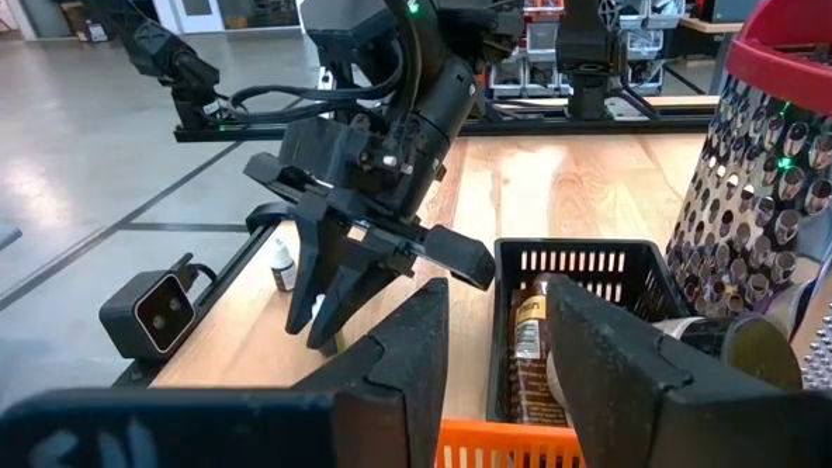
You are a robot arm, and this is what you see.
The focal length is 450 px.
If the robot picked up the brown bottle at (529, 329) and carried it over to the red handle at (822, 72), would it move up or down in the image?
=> up
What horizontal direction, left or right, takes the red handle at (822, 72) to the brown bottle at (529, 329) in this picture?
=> left
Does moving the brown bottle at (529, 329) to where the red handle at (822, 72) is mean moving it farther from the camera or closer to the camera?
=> closer
